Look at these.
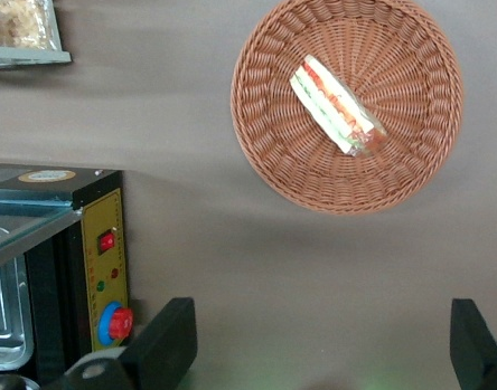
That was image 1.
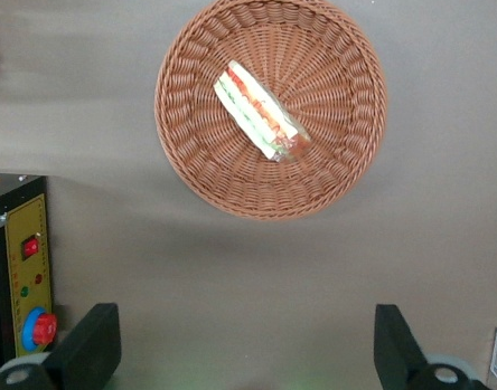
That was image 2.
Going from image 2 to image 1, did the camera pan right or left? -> left
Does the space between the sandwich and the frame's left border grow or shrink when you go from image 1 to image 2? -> shrink
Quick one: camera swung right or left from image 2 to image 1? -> left
